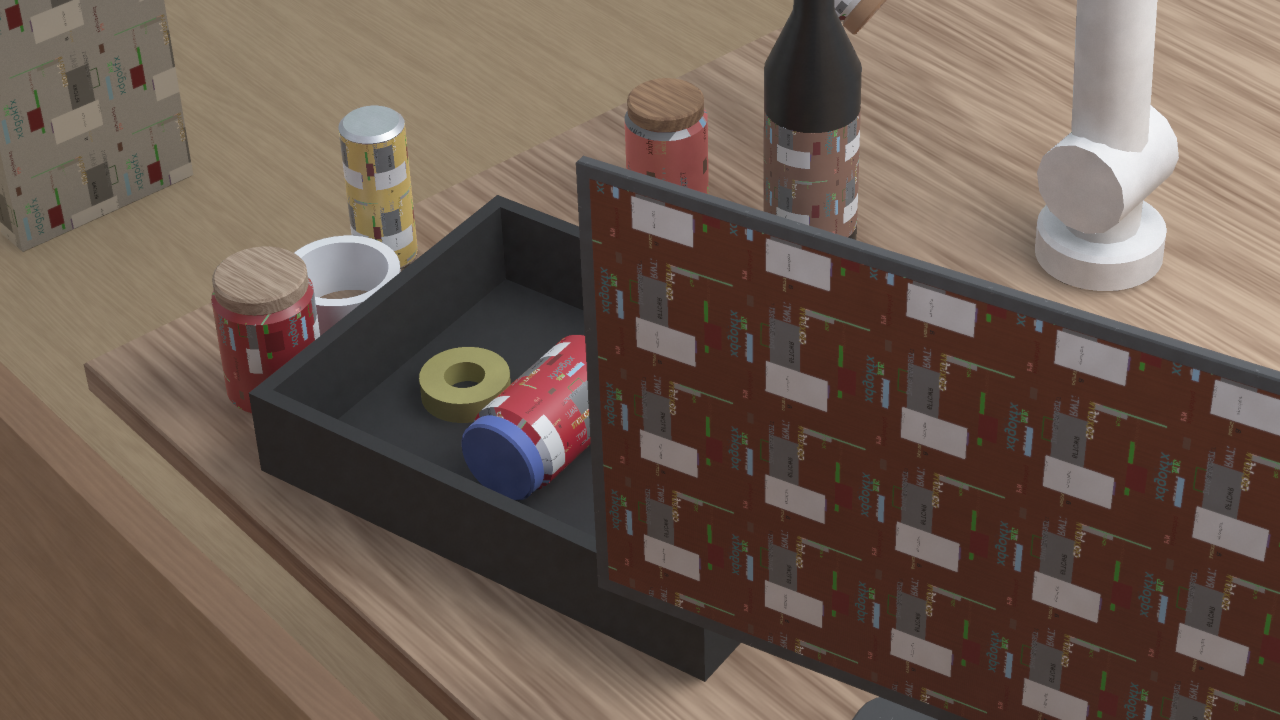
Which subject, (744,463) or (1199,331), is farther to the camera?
(1199,331)

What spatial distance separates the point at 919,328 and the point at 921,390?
42mm

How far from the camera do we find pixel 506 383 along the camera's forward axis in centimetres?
193.5

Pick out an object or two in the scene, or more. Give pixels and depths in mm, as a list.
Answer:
- can (379, 179): 2026 mm
- jar (261, 316): 1884 mm

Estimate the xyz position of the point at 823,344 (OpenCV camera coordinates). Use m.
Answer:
(0.103, -0.009, 1.415)

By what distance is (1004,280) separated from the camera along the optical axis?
80.91 inches

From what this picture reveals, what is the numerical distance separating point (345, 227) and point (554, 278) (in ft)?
4.45

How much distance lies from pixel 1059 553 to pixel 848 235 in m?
0.67

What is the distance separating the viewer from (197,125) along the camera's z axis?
355.2 centimetres

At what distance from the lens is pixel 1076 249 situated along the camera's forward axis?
6.649 feet

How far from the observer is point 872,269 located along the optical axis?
1365 mm

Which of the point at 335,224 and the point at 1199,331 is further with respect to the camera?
the point at 335,224

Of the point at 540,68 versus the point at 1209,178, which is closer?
the point at 1209,178

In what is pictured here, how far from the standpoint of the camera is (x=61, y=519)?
44.98 inches

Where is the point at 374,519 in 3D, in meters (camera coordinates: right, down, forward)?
(-0.193, 0.116, 1.843)

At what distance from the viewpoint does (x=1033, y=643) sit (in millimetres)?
1463

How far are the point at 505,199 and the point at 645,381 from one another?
555mm

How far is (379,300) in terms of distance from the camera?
1.93 meters
